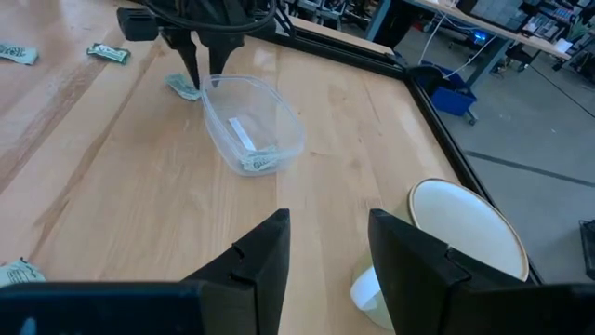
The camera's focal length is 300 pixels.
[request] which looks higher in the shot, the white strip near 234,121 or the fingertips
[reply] The white strip near 234,121
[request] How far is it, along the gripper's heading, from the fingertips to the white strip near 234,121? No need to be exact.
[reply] 30 centimetres
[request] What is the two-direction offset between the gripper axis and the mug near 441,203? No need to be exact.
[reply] Right by 10 centimetres; down by 5 centimetres
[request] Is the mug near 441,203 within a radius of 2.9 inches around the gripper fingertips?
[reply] No
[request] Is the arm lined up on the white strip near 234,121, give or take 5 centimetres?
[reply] No
